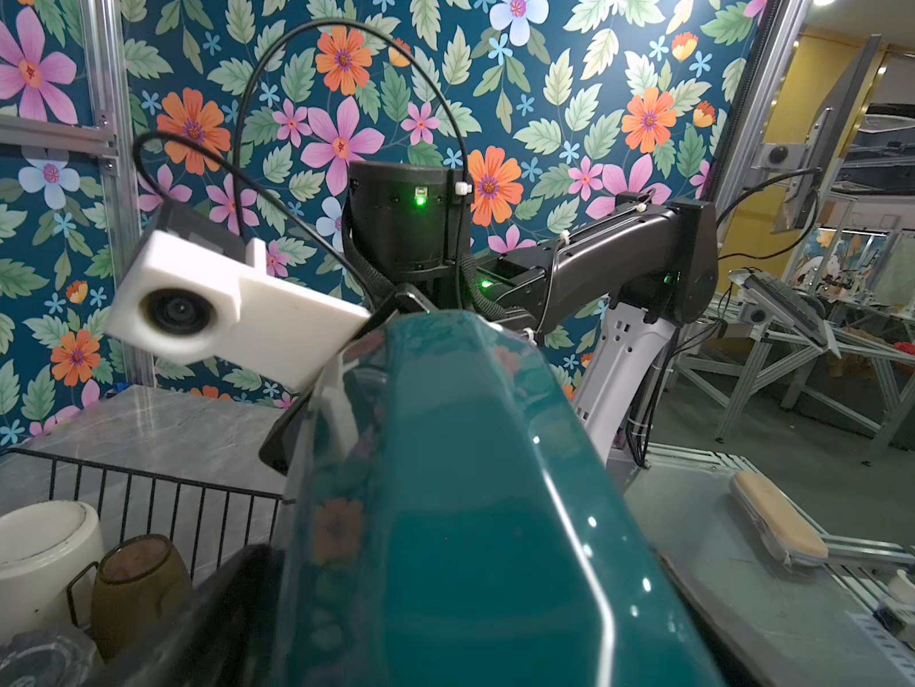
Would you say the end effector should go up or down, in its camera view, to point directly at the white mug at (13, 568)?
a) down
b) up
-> a
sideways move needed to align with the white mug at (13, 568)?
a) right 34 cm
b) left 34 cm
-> b
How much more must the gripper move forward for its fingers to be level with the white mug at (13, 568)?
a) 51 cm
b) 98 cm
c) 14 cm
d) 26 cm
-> c
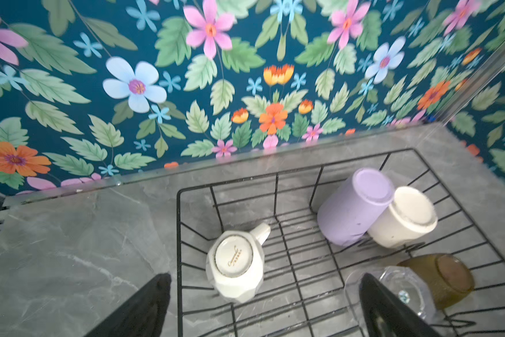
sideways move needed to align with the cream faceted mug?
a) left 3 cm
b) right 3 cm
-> a
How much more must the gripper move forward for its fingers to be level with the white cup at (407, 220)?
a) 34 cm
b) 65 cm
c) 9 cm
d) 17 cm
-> d
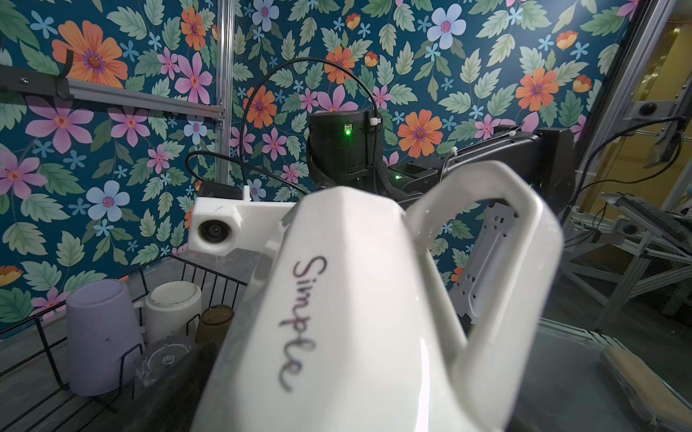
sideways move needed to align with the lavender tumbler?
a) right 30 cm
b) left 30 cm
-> b
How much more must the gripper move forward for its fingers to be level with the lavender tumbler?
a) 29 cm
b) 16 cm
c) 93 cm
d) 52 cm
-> b
